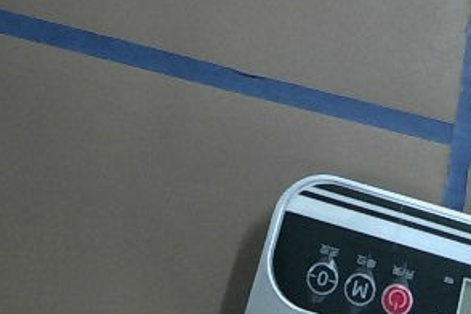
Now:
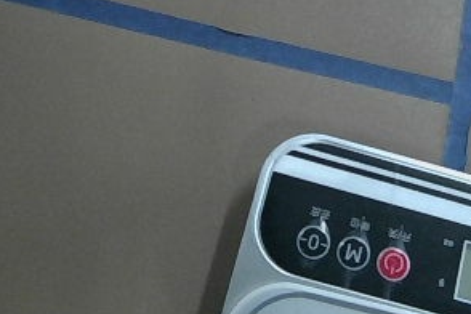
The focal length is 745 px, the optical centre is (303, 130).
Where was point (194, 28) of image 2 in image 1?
[209, 69]
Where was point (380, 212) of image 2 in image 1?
[385, 250]
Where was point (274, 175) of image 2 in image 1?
[287, 214]
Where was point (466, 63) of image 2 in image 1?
[467, 105]
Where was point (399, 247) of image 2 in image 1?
[403, 284]
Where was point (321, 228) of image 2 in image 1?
[329, 265]
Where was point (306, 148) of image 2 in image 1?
[317, 188]
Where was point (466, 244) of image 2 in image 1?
[466, 281]
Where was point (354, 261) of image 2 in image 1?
[361, 297]
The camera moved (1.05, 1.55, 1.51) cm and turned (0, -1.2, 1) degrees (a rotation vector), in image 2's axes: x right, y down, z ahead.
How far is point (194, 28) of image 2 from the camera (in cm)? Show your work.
In image 1: (209, 69)
Lens distortion: small
Corrected for the turn = (209, 69) rotated by (0, 1.2, -1) degrees = (224, 71)
Parallax in y = 71 − 28 = 43 px
Pixels from centre = 71 − 130 = -59 px
Depth = (focal length × move down − pixels from centre × move ahead) ÷ parallax = (745 × 1.55 − (-59) × 1.51) ÷ 43 = (1154.75 − (-89.09)) ÷ 43 = 1243.84 ÷ 43 = 28.9 cm
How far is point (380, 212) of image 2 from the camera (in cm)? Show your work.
In image 1: (385, 250)
Lens distortion: small
Corrected for the turn = (385, 250) rotated by (0, 1.2, -1) degrees = (403, 249)
Parallax in y = 249 − 212 = 37 px
Pixels from centre = 249 − 130 = 119 px
Depth = (focal length × move down − pixels from centre × move ahead) ÷ parallax = (745 × 1.55 − 119 × 1.51) ÷ 37 = (1154.75 − 179.69) ÷ 37 = 975.06 ÷ 37 = 26.4 cm
